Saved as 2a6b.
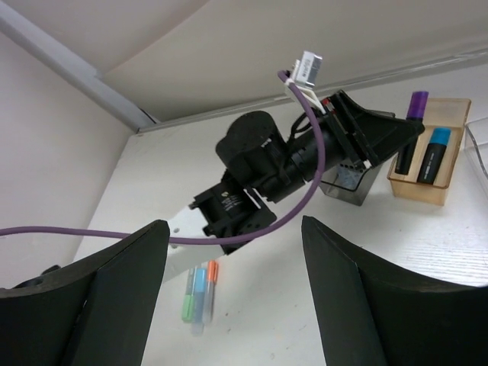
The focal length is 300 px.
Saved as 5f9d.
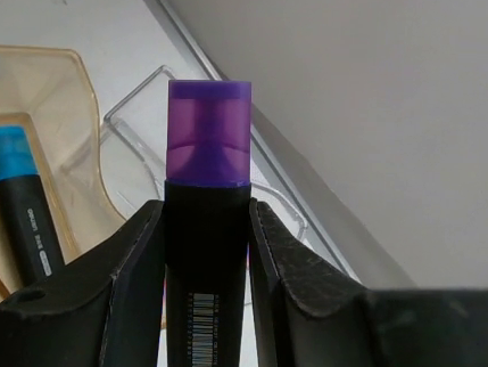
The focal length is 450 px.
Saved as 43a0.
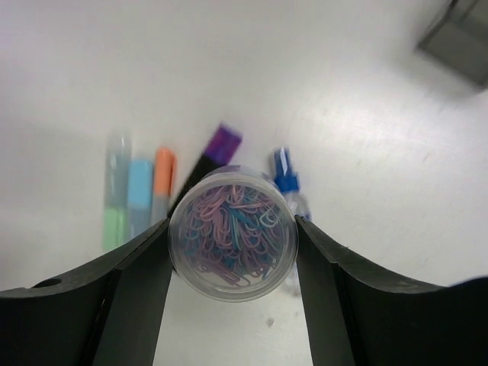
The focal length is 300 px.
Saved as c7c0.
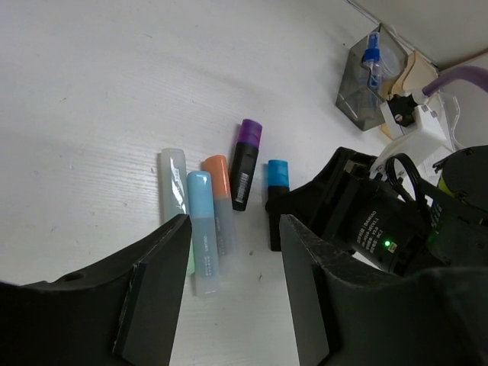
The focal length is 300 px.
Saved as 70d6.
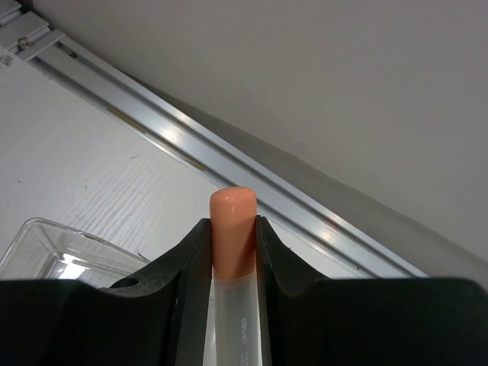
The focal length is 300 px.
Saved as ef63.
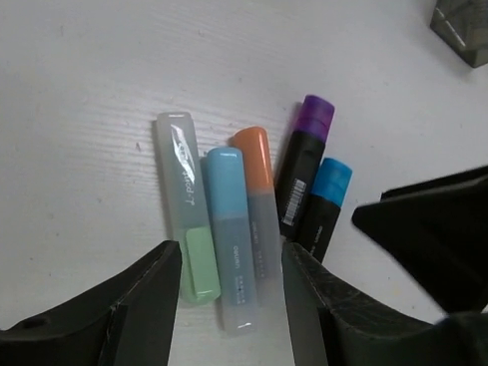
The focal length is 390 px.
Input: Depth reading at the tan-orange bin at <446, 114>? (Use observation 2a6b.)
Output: Around 48.7 centimetres.
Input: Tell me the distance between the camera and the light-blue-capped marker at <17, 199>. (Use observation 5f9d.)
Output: Around 23.4 centimetres.
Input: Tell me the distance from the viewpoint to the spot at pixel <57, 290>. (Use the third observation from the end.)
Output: Around 4.5 centimetres.
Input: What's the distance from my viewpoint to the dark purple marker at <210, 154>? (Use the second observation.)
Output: Around 13.4 centimetres.
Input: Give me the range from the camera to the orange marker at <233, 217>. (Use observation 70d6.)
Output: Around 13.7 centimetres.
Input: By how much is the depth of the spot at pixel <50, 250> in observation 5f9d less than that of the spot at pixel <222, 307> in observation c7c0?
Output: 4.7 centimetres.
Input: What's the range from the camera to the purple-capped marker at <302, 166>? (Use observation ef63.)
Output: Around 27.7 centimetres.
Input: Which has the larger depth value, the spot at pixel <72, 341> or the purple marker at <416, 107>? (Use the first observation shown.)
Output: The purple marker at <416, 107>.
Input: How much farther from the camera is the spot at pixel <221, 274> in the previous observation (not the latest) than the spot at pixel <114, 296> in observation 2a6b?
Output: 5.3 centimetres.
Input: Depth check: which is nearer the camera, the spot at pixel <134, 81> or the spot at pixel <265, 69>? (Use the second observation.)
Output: The spot at pixel <134, 81>.
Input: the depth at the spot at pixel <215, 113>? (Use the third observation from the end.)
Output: Around 33.7 centimetres.
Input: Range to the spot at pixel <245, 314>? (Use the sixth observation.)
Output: Around 24.4 centimetres.
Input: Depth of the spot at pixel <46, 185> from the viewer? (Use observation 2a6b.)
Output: Around 80.6 centimetres.
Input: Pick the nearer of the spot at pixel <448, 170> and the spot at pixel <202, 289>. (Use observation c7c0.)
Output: The spot at pixel <448, 170>.
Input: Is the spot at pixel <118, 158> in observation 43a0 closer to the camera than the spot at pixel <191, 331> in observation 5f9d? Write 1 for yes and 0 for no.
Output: 0
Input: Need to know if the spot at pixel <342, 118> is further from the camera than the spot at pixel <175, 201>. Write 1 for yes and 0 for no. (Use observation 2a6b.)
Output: 0
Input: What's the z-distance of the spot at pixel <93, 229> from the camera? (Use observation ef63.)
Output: Around 22.2 centimetres.
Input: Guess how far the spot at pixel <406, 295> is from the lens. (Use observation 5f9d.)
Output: Around 3.4 centimetres.
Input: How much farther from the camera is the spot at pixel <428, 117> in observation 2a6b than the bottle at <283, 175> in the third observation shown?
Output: 23.2 centimetres.
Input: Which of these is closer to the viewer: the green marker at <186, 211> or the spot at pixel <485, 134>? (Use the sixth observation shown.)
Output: The green marker at <186, 211>.
